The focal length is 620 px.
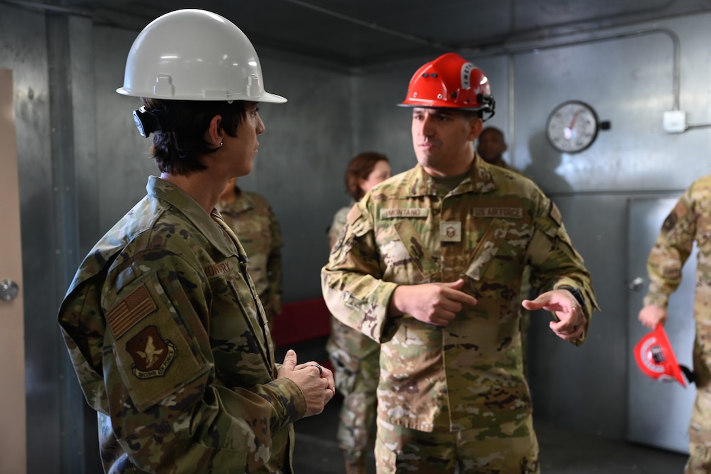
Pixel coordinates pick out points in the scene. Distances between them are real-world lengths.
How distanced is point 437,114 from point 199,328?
4.28 ft

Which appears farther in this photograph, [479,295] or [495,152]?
[495,152]

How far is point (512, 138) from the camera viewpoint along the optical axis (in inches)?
188

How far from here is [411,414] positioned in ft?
6.66

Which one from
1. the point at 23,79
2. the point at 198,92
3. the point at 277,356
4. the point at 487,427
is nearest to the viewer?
the point at 198,92

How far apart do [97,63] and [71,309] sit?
9.89ft

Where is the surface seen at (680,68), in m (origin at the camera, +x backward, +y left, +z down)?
(-4.00, -2.11, -1.09)

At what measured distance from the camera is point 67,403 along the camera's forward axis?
3.48 meters

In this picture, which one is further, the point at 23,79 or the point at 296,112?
the point at 296,112

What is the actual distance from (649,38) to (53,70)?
12.1 feet

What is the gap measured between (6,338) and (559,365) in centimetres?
366

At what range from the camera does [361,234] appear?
218 cm

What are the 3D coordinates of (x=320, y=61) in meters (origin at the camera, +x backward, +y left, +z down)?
(-5.41, 0.31, -1.53)

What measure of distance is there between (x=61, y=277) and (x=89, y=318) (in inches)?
101

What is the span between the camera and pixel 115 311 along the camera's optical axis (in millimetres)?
1087

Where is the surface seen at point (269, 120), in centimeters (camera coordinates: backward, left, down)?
(-500, 69, -94)

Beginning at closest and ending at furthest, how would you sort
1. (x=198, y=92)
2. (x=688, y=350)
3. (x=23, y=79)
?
(x=198, y=92)
(x=23, y=79)
(x=688, y=350)

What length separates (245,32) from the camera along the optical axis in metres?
4.54

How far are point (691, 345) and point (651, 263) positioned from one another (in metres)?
1.03

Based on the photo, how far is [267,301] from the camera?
4203 mm

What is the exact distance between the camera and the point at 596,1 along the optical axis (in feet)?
12.3

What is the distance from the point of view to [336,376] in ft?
11.8

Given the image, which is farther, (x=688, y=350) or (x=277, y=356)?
(x=277, y=356)
